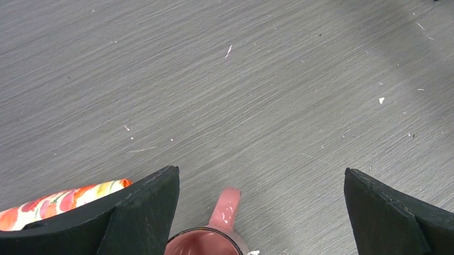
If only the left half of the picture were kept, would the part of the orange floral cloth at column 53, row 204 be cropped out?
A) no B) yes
A) no

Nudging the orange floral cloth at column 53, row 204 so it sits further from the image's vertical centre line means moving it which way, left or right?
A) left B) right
A) left

